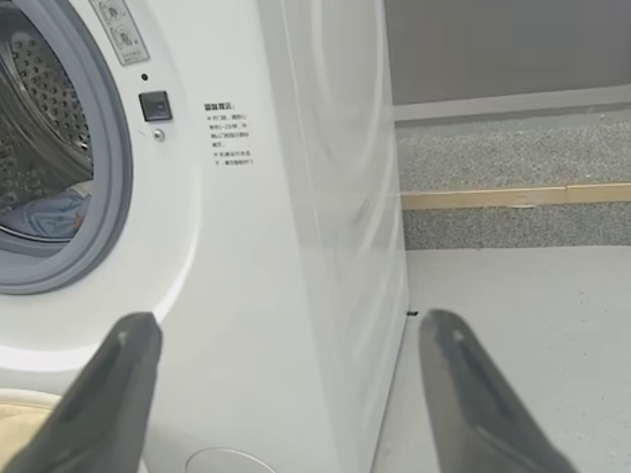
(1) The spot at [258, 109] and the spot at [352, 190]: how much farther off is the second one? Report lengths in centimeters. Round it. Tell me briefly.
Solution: The difference in camera distance, the spot at [352, 190] minus the spot at [258, 109], is 19 cm.
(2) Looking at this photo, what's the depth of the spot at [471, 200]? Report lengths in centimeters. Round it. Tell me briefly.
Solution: The camera is separated from the spot at [471, 200] by 113 cm.
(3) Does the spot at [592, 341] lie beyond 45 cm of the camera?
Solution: yes
